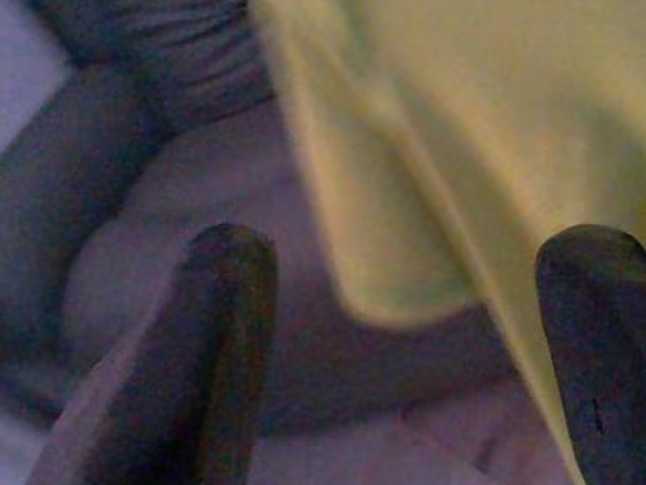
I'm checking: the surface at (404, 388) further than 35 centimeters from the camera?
Yes.
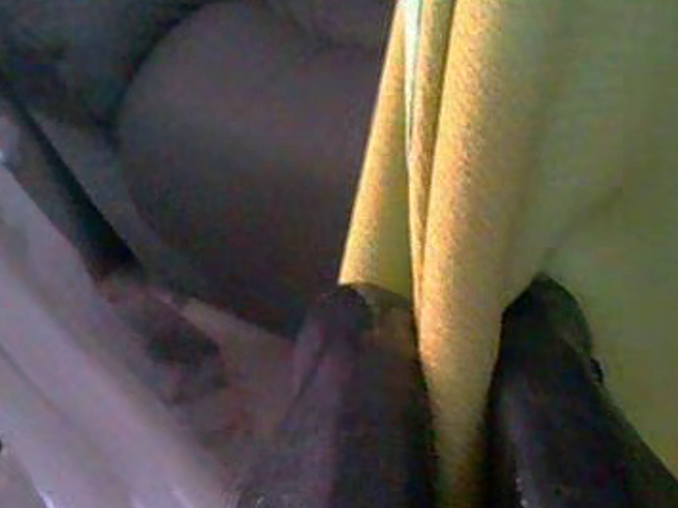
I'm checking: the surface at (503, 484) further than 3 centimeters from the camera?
Yes.
